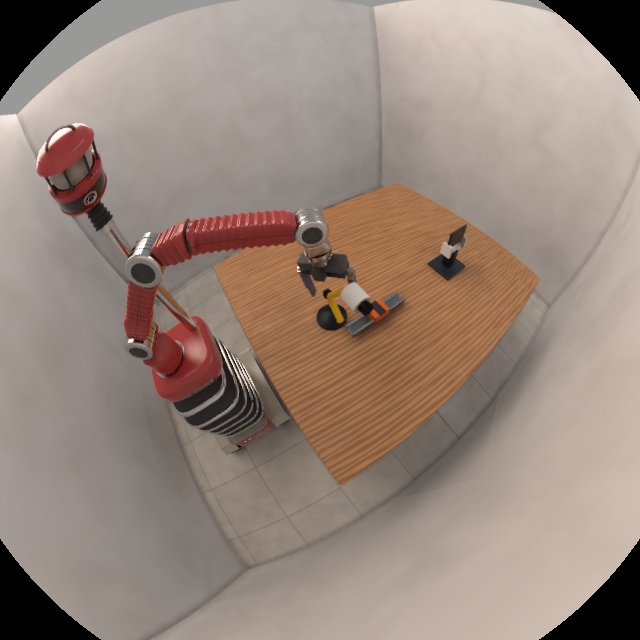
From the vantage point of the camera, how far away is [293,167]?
2122 mm

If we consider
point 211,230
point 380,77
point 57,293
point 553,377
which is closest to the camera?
point 211,230

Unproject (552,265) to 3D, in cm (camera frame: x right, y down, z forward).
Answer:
(218.3, -51.2, 137.2)

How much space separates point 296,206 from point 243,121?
1.20m

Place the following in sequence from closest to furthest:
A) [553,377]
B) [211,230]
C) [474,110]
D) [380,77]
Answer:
[211,230] → [553,377] → [474,110] → [380,77]

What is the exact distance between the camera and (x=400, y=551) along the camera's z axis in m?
0.46

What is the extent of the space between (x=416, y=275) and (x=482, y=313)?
33.8cm

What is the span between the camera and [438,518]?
52.3 cm

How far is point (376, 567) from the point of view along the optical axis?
431 mm

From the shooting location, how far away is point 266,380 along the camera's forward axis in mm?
1471

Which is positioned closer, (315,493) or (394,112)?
(315,493)

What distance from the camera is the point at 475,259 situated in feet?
3.21

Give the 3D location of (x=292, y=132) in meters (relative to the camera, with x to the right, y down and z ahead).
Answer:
(-0.275, -1.877, 1.803)

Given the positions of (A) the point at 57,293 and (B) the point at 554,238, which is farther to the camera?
(B) the point at 554,238

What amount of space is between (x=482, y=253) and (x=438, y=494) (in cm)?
118.7

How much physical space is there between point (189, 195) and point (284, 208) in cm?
109.3

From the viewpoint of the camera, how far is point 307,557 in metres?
0.79

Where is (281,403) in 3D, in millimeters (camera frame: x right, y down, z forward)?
(-265, 575, 1525)

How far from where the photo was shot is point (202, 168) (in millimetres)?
1618

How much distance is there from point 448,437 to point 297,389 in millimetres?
1168

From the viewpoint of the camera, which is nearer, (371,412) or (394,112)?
(371,412)

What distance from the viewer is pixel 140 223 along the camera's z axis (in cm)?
159.1

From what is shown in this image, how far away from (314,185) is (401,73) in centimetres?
175.4
